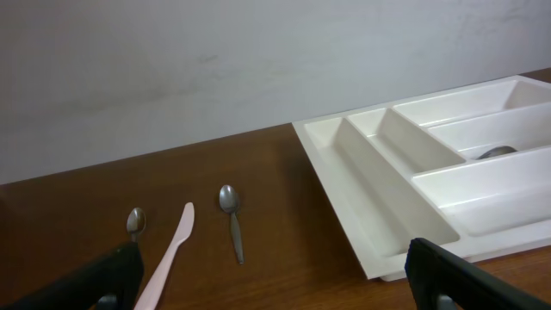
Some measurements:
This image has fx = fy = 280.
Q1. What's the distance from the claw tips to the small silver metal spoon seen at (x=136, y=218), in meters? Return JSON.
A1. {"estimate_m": 0.369}

